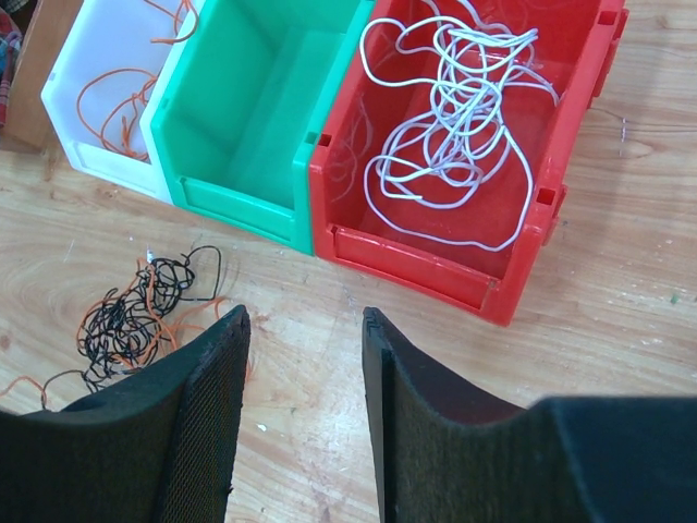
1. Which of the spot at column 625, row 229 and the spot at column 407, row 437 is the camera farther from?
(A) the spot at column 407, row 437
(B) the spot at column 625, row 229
B
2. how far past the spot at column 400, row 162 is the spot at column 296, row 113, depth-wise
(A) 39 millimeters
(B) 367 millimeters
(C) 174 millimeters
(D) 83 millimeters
D
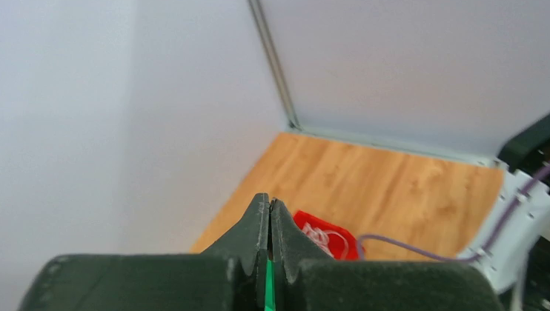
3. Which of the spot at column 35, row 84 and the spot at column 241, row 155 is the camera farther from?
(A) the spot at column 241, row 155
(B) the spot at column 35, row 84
A
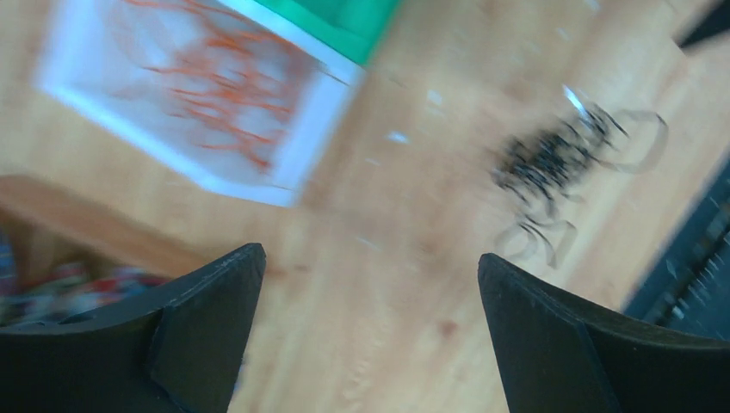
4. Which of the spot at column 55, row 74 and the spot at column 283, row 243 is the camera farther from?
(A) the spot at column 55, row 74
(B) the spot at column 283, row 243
B
